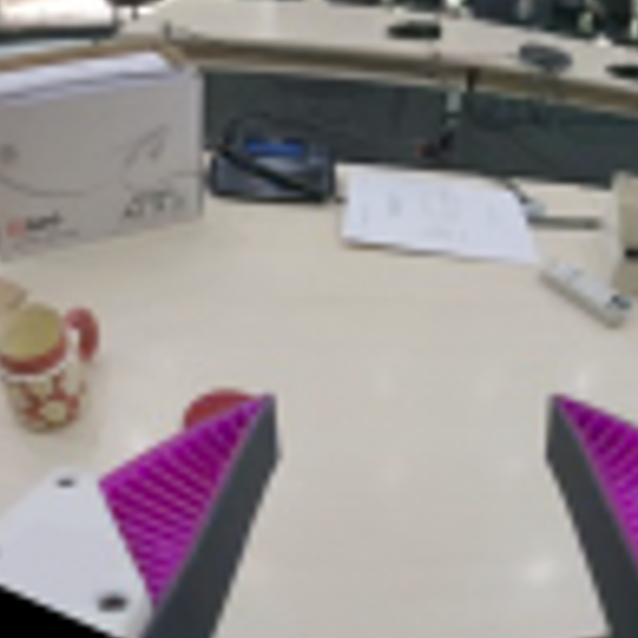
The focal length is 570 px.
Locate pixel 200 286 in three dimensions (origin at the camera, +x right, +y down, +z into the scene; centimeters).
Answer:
(-15.0, -3.7, 71.8)

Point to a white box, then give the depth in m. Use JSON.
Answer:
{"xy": [88, 147], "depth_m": 0.674}

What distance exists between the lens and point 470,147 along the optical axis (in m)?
2.46

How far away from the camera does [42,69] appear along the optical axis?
733mm

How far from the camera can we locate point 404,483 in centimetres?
51.0

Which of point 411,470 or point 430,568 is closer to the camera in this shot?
point 430,568

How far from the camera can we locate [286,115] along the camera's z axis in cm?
263.9

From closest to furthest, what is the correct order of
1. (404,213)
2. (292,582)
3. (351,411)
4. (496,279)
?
(292,582)
(351,411)
(496,279)
(404,213)

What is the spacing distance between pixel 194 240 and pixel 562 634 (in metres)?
0.66

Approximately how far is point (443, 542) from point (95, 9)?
5.35 metres

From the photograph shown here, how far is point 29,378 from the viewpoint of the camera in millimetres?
470

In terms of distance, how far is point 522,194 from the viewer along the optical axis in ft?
3.22

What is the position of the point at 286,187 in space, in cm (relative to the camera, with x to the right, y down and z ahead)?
(-5.4, -20.4, 89.1)

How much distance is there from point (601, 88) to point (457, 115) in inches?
24.70

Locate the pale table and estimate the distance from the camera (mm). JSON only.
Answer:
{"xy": [417, 378], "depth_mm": 620}

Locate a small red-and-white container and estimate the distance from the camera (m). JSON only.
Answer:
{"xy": [49, 365], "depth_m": 0.478}

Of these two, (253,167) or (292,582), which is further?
(253,167)

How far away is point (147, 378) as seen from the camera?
588 millimetres

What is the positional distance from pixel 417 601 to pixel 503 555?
0.09m

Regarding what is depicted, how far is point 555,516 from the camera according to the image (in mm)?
478
